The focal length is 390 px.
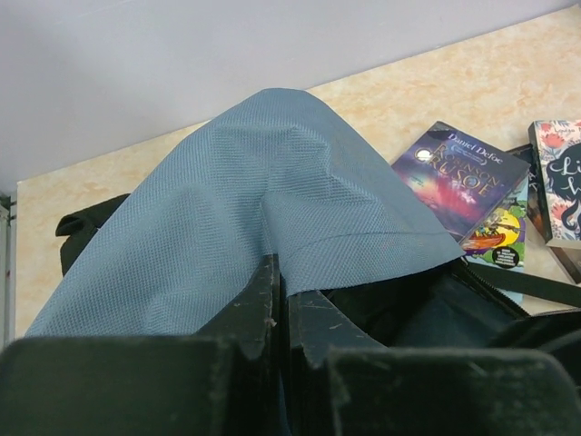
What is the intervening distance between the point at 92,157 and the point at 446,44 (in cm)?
68.6

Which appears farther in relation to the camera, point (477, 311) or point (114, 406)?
point (477, 311)

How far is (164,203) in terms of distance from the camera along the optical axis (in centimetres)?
14.7

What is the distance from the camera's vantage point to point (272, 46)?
627mm

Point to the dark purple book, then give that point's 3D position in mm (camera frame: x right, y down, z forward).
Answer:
(461, 177), at (238, -56, 549)

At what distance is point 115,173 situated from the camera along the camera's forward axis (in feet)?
2.178

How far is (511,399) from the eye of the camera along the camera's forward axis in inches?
1.21

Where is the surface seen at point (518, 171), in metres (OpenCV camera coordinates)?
(0.310, -0.064, 0.535)

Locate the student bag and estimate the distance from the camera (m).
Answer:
(256, 181), 0.161 m

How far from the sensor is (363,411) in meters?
0.030

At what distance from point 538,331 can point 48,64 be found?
0.625 meters

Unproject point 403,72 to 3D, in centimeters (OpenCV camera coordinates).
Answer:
(20.7, -26.7, 72.1)

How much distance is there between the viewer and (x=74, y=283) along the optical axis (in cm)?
13.1

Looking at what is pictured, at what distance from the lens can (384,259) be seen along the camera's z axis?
0.140 m

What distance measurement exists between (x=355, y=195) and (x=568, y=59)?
77.7 cm

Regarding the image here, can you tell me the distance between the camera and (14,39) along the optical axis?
1.608 ft

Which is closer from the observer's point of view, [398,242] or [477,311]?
[398,242]

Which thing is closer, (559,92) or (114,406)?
(114,406)

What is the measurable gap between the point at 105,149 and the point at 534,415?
0.751 metres
